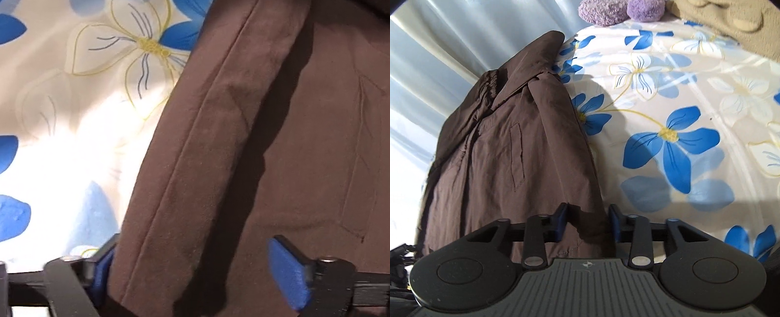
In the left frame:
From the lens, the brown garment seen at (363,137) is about 201 mm away.
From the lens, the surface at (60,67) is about 190 mm away.
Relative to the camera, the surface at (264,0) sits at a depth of 173 mm.
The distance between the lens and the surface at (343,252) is 163 mm.
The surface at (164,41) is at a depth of 219 mm.
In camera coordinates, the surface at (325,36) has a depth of 231 mm.
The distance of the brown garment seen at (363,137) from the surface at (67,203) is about 173 mm.
